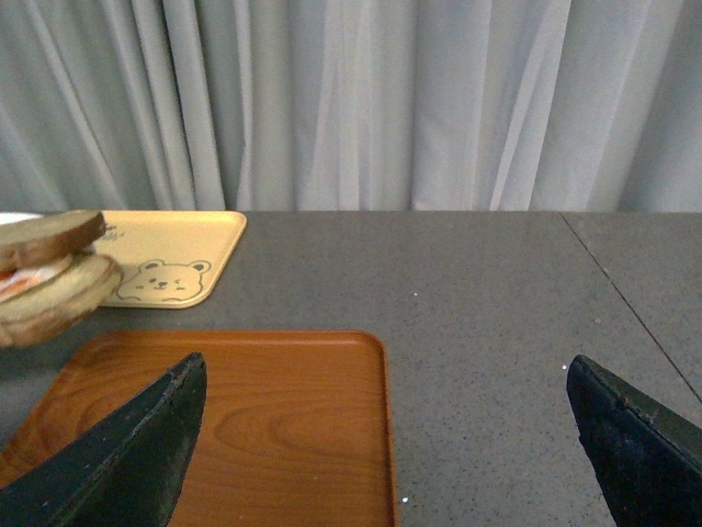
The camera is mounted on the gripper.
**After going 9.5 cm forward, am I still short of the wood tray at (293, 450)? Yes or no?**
yes

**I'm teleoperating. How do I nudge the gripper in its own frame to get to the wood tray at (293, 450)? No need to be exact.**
Move the gripper 0.05 m to the left, 0.23 m down and 0.15 m forward.

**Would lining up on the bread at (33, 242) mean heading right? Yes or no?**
no

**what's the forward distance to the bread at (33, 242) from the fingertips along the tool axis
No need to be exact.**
0.23 m along the approach axis.

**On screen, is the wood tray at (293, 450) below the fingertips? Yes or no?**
Yes.

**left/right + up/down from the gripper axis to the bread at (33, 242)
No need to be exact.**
The alignment correction needed for the bread at (33, 242) in the tool frame is 0.26 m to the left and 0.08 m down.

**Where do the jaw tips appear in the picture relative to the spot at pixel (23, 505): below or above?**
The jaw tips appear above the spot at pixel (23, 505) in the picture.

